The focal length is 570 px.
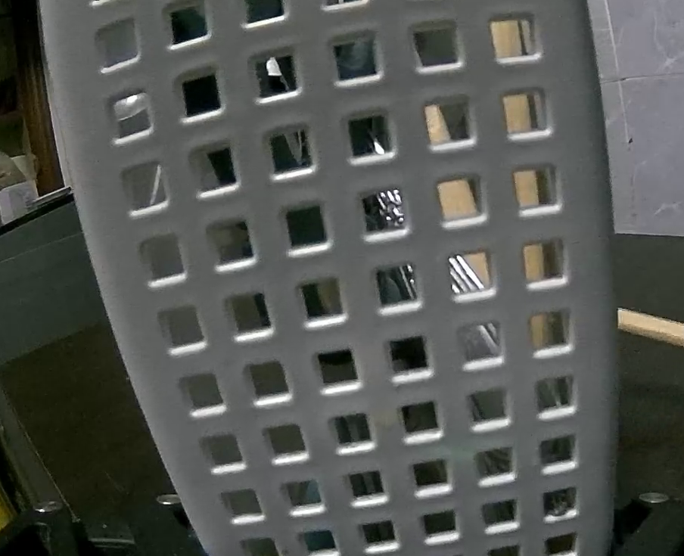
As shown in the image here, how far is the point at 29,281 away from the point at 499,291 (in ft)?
3.965

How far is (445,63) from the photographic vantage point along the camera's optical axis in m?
0.071

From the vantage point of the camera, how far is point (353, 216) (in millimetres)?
76

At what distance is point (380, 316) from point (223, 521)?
44 millimetres

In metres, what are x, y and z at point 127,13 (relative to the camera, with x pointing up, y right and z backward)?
(0.036, -0.030, -0.067)

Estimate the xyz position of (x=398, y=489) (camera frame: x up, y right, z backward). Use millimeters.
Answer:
(-34, 9, -86)

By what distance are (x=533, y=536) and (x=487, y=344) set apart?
0.038m

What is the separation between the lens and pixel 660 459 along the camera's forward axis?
0.562 feet

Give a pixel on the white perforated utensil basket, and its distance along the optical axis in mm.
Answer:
[328, 208], 76 mm

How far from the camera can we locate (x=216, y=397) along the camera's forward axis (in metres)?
0.084

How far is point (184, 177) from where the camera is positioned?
7.4cm

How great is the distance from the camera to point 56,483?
232mm

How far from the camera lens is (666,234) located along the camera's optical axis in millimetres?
486

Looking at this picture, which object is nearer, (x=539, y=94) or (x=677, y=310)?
(x=539, y=94)

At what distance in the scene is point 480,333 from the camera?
83 millimetres

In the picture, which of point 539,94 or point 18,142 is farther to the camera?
point 18,142

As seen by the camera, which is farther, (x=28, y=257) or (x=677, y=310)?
(x=28, y=257)

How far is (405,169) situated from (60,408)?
332 millimetres
